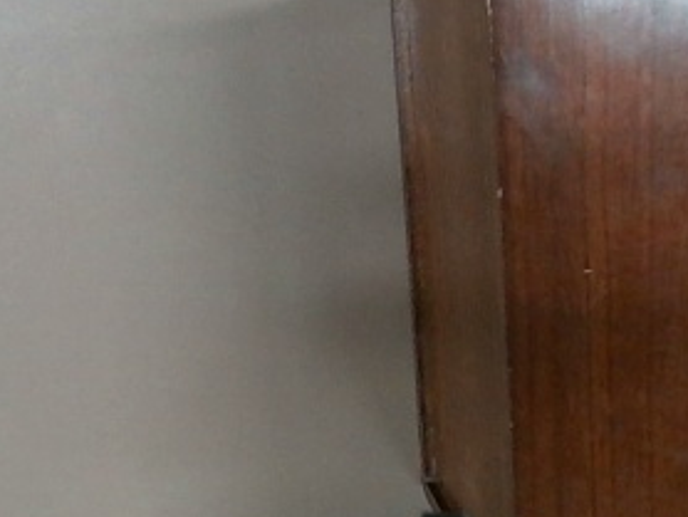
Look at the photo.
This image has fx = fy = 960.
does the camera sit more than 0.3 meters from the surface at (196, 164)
yep
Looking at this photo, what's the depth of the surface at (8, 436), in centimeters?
63.1
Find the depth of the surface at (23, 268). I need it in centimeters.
61.1
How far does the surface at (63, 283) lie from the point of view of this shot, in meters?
0.617
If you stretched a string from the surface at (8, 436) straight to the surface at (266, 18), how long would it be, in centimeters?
32.8
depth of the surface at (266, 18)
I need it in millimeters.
604
